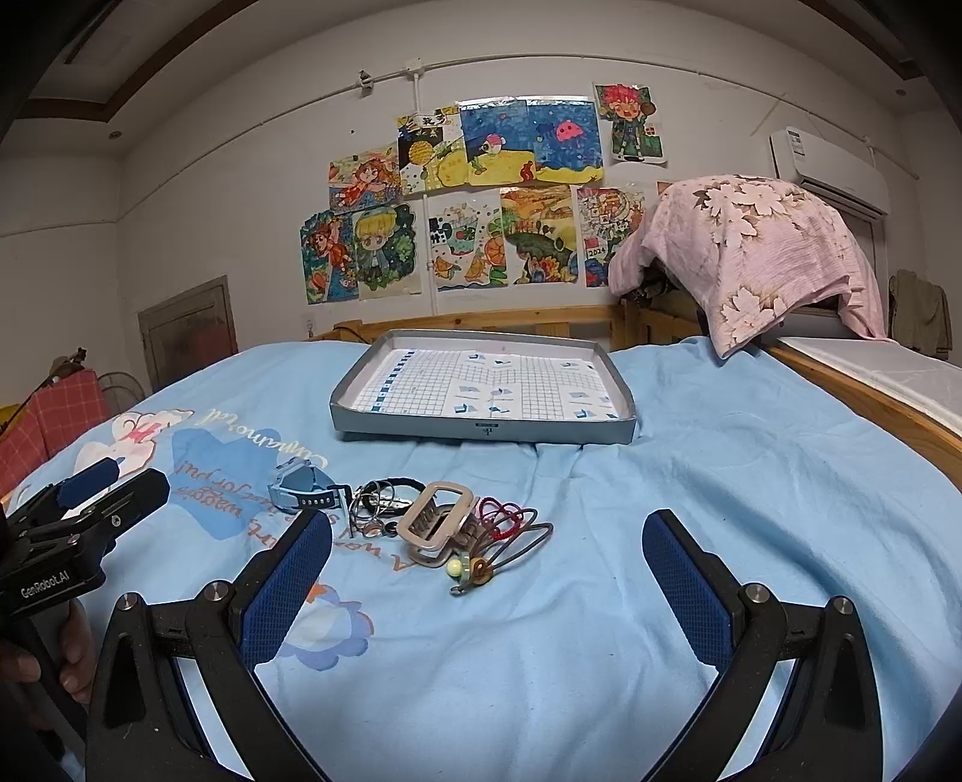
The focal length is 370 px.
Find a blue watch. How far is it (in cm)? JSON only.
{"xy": [299, 487], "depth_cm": 30.6}
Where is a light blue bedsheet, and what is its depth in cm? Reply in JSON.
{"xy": [566, 669], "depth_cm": 14.5}
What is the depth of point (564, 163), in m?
1.106
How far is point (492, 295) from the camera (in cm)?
130.9
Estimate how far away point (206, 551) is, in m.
0.216
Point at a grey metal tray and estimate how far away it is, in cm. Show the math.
Pixel: (419, 381)
Edge pixels: (341, 379), (630, 392)
Size in the image = sqrt((630 - 341)^2 + (392 - 379)^2) = 289 px
Real size ≈ 37.8 cm
Depth = focal length * real size / size in the image = 370 * 37.8 / 289 = 48.4 cm
